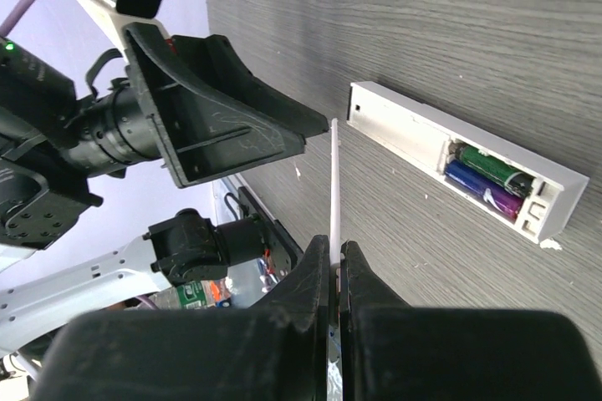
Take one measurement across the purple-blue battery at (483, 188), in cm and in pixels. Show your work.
Real size ≈ 4.1 cm
Opposite edges: (446, 166), (519, 210)
Apparent size = √((519 - 446)² + (210 - 166)²) = 85 px
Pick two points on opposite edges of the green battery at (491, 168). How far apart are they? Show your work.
Real size ≈ 4.1 cm
Opposite edges: (455, 150), (530, 189)
Apparent size = √((530 - 455)² + (189 - 150)²) = 85 px
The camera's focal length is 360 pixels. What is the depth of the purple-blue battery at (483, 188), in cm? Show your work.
Depth = focal length · real size / apparent size = 360 · 4.1 / 85 = 17.4 cm
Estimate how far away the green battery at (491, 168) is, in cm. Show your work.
Depth = focal length · real size / apparent size = 360 · 4.1 / 85 = 17.4 cm
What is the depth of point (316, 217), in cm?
39.1
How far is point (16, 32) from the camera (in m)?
0.508
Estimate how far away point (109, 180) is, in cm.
68.1
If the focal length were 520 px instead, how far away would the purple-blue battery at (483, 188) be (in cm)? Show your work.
Depth = focal length · real size / apparent size = 520 · 4.1 / 85 = 25.1 cm
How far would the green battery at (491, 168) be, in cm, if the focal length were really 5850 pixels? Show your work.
Depth = focal length · real size / apparent size = 5850 · 4.1 / 85 = 282.2 cm
